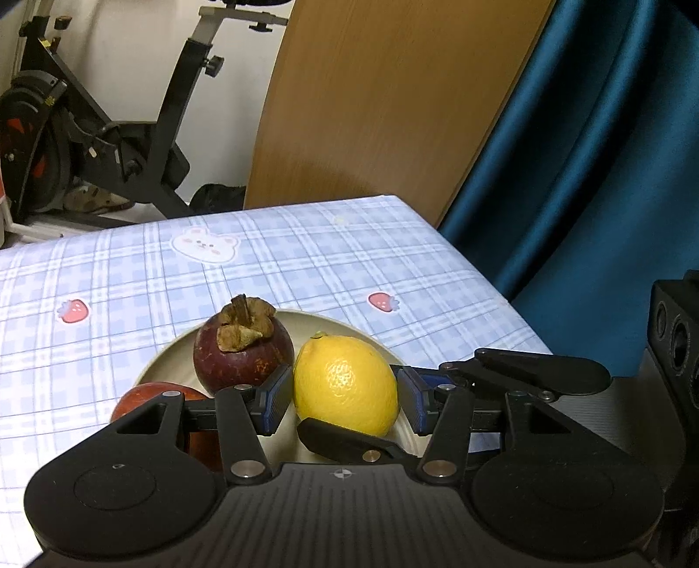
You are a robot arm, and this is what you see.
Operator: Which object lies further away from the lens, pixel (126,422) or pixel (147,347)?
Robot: pixel (147,347)
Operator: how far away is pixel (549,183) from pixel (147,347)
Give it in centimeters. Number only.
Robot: 50.9
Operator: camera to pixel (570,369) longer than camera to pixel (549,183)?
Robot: no
